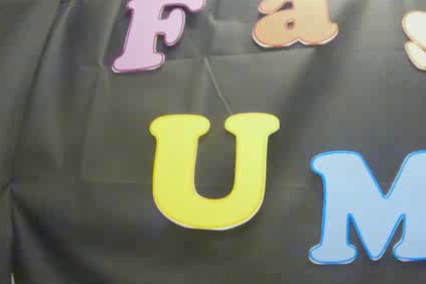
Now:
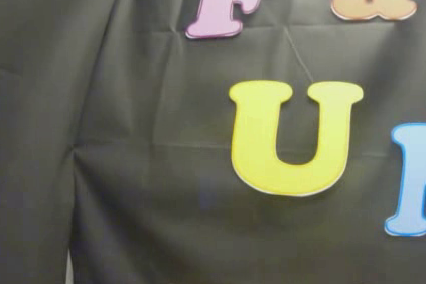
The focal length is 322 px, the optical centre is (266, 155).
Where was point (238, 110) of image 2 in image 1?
[158, 145]
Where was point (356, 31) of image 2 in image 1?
[275, 58]
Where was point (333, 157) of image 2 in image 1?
[251, 190]
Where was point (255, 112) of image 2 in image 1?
[174, 147]
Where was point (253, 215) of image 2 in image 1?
[179, 247]
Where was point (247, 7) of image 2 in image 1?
[170, 38]
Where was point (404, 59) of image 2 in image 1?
[324, 85]
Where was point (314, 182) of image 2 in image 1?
[233, 216]
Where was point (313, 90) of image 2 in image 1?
[230, 122]
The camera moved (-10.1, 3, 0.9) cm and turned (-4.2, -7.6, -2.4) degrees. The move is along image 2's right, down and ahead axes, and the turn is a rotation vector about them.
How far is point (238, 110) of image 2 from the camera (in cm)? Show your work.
Same point in image 1: (158, 145)
Lens distortion: too large to triangulate
Depth ≈ 84.4 cm
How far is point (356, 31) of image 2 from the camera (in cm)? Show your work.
Same point in image 1: (275, 58)
Lens distortion: too large to triangulate
Depth ≈ 81.6 cm
